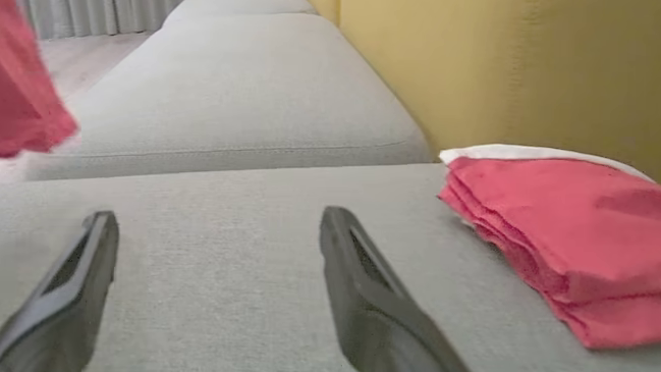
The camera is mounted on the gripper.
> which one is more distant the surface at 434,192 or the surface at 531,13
surface at 531,13
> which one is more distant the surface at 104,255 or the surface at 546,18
surface at 546,18
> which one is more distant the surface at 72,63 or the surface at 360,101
surface at 72,63
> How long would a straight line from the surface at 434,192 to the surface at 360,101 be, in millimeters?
343
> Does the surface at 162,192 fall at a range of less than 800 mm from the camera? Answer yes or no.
yes
